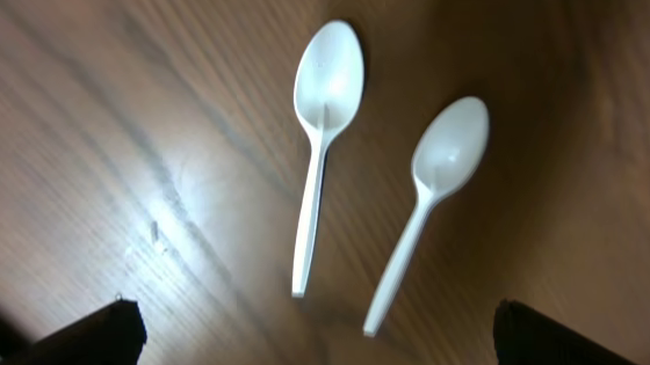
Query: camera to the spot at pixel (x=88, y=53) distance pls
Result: 20.3 cm
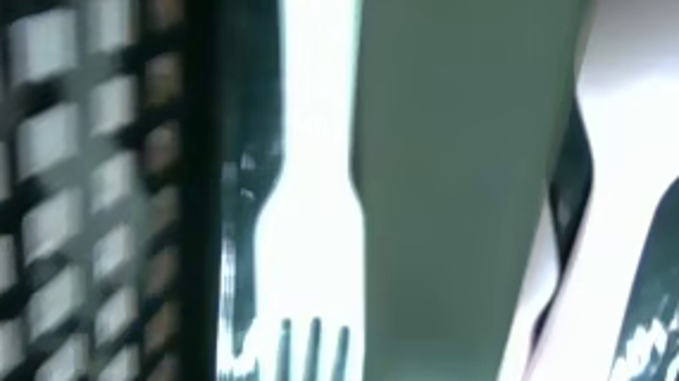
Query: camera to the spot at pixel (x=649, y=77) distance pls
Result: 12.6 cm
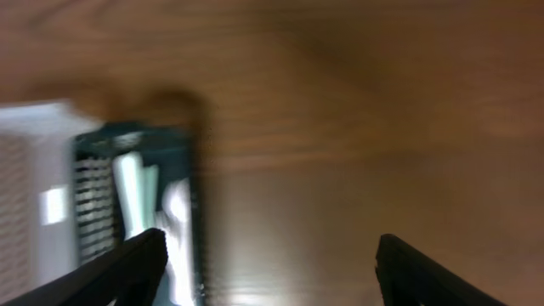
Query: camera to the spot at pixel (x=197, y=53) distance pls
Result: 38.9 cm
